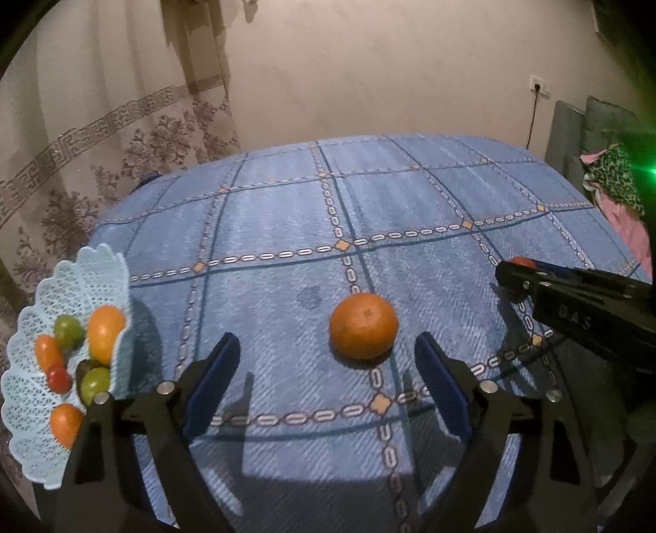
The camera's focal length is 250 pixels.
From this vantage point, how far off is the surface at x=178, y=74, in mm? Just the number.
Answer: 541
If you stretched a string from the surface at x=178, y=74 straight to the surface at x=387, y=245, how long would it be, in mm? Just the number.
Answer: 890
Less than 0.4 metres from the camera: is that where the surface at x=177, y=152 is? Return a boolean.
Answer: False
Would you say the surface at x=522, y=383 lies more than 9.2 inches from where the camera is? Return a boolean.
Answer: False
